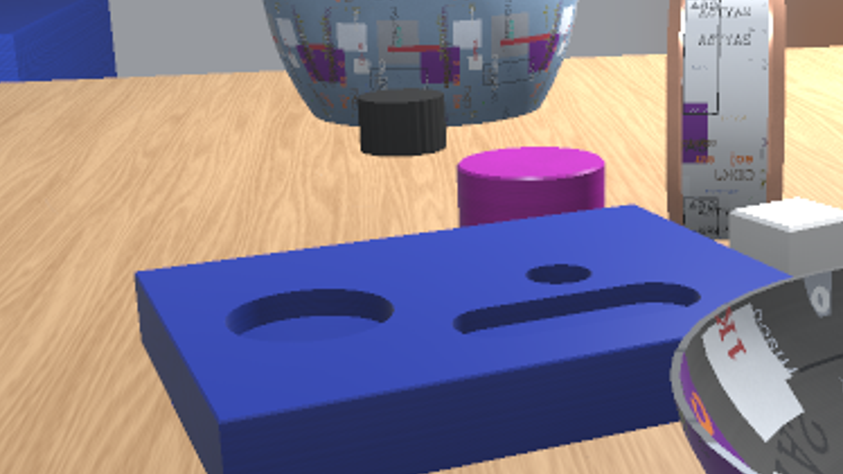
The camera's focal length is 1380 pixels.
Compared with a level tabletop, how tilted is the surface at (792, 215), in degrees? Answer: 1°
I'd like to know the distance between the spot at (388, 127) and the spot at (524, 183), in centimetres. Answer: 16 cm
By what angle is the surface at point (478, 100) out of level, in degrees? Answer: 63°
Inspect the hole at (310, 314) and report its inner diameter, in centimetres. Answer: 4 cm
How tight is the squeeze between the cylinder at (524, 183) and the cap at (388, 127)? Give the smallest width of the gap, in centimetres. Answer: 11 cm
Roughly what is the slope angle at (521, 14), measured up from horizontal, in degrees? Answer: 81°
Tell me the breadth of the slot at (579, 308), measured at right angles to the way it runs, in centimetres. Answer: 2 cm
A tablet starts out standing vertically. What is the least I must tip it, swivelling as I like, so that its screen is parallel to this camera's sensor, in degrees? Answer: 15°
